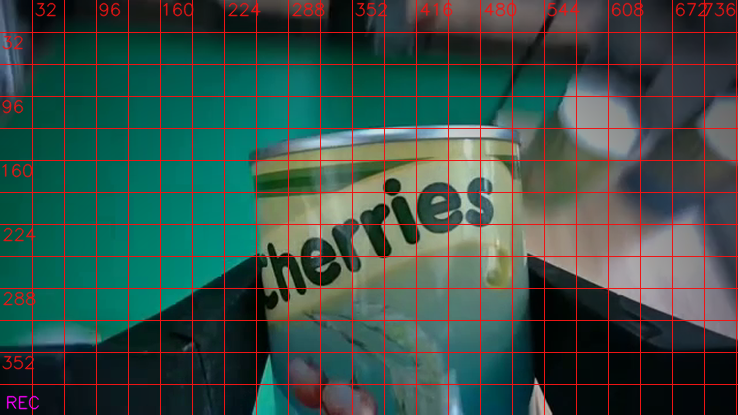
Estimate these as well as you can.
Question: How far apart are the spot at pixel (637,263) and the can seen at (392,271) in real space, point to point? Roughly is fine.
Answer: 0.35m.

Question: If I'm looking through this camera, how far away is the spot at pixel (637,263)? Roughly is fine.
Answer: 0.33m.

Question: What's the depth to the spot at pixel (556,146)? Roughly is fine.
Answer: 0.29m.

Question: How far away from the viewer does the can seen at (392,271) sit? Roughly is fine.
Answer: 0.07m.

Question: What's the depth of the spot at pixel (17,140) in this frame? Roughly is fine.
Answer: 0.36m.

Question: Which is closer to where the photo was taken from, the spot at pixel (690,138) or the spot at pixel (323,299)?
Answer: The spot at pixel (323,299).

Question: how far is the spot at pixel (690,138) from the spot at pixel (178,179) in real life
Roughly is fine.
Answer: 0.45m.

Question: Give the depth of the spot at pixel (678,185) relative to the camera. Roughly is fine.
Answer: 0.32m.

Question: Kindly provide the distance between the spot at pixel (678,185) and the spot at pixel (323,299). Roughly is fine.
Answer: 0.37m.

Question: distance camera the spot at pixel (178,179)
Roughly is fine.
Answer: 0.36m.

